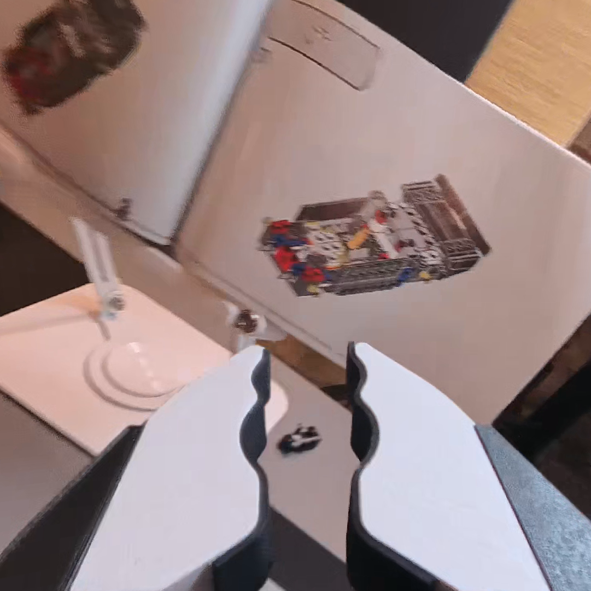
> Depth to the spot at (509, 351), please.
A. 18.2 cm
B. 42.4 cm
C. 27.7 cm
A
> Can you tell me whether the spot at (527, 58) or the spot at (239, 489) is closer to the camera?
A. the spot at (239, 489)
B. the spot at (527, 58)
A
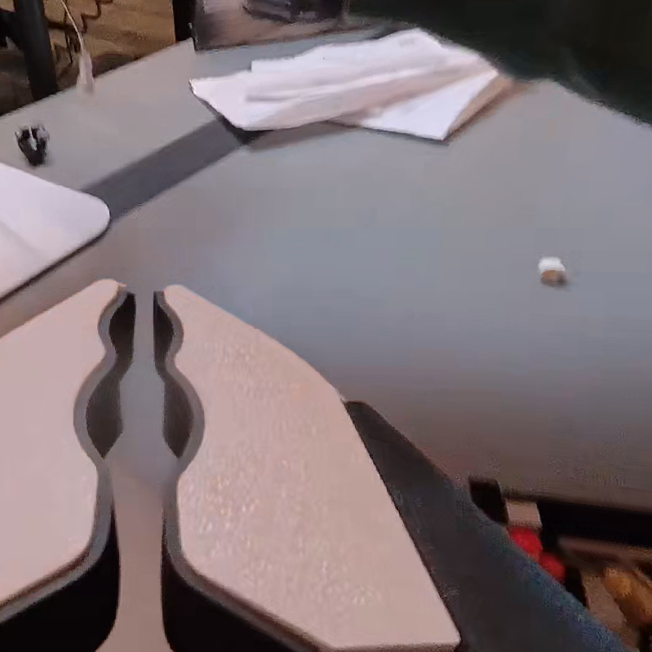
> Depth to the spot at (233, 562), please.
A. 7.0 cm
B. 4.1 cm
A
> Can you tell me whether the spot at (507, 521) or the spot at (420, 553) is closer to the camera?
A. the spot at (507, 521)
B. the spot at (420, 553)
B
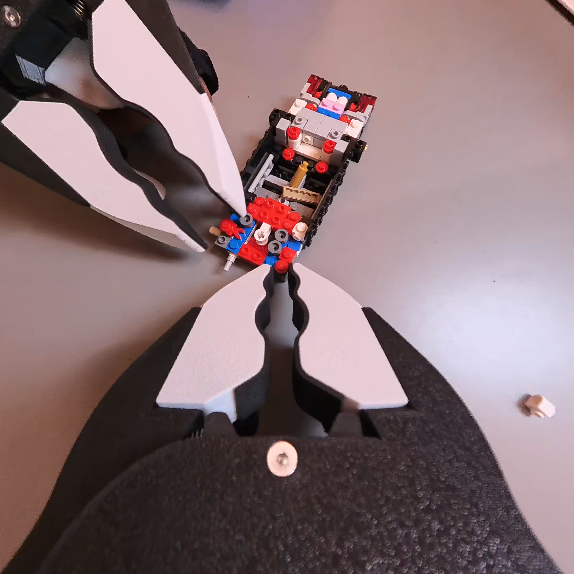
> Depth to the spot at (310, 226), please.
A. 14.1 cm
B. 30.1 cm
A
